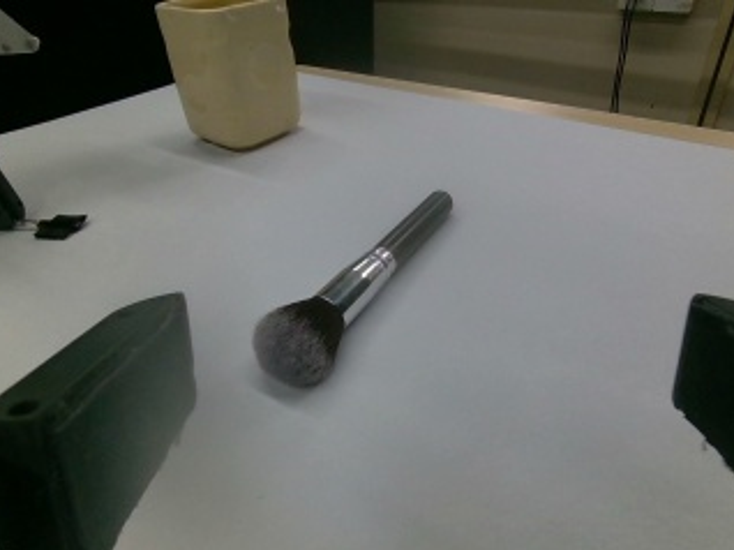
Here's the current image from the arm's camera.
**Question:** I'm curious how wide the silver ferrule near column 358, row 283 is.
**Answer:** 18 mm

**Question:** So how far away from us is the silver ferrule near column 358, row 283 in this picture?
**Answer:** Looks like 239 mm.

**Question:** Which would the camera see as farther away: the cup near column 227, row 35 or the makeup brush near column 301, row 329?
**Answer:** The cup is the farther one.

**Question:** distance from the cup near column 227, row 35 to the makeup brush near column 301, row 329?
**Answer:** 271 mm

